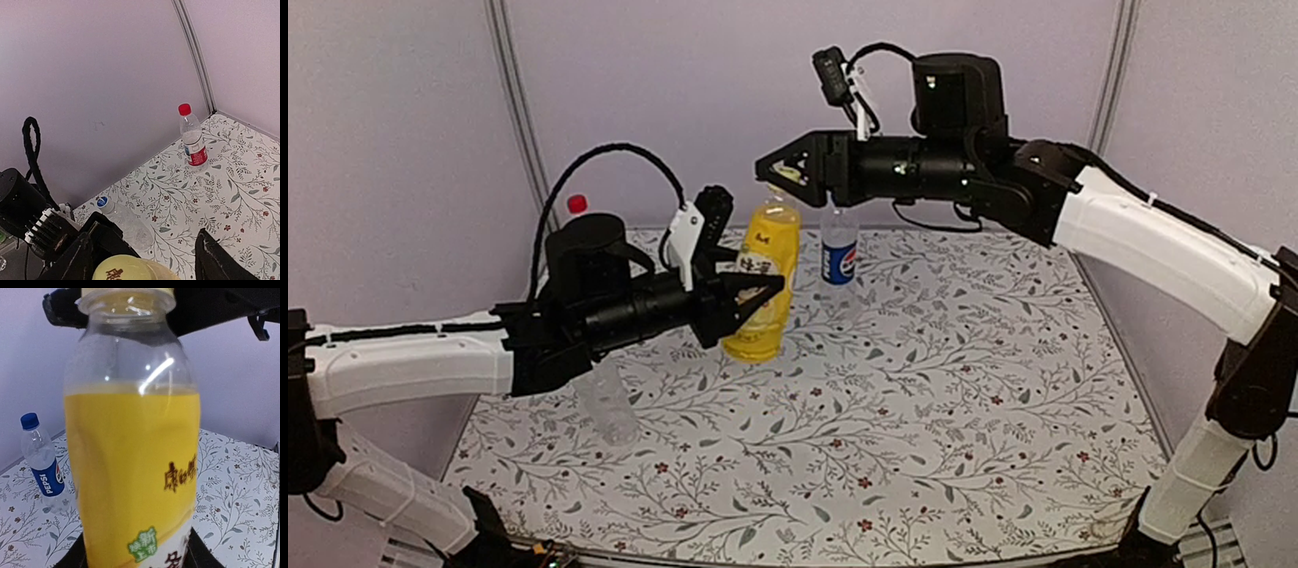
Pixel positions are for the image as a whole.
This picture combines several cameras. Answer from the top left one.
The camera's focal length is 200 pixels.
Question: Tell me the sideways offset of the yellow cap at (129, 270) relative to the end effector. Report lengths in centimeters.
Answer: left by 0.7 cm

